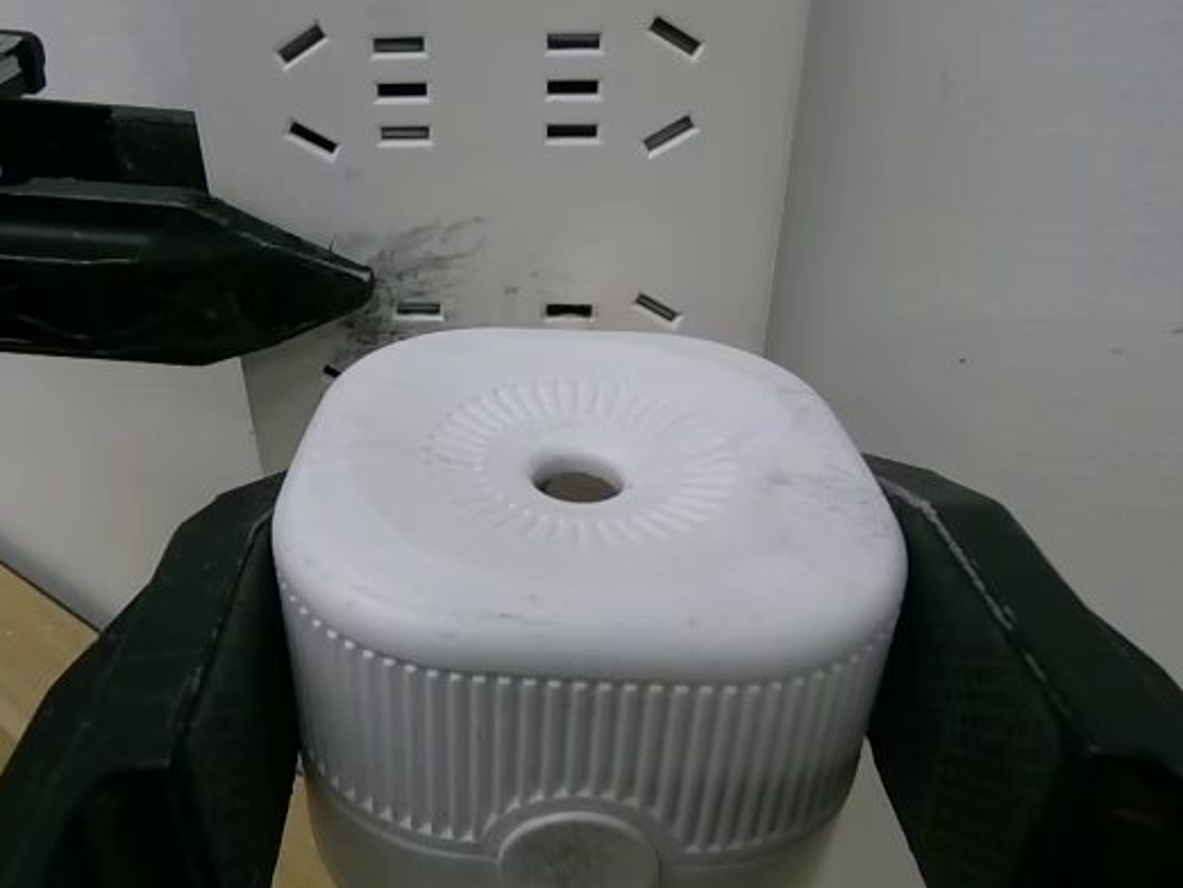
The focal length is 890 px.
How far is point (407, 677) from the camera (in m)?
0.065
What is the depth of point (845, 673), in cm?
6.7
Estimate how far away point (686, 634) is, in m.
0.063
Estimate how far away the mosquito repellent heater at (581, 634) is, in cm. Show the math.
Real size ≈ 4.9 cm
Endpoints: (287, 634), (893, 634)
Size in pixels = 893 − 287 = 606 px
Distance = focal length × real size ÷ size in pixels = 890 × 4.9 ÷ 606 = 7.2 cm
